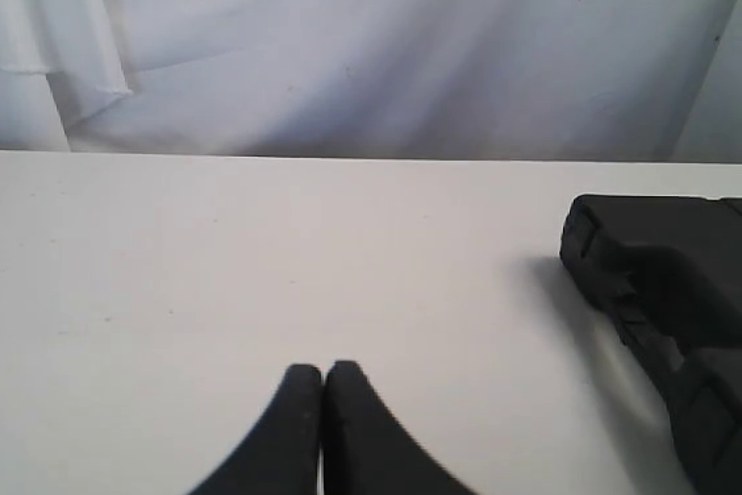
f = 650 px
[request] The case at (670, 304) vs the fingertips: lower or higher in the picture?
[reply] Higher
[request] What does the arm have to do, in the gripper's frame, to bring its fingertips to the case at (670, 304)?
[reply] Right 219 millimeters, down 98 millimeters, forward 275 millimeters
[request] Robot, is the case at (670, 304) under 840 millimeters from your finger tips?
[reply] Yes
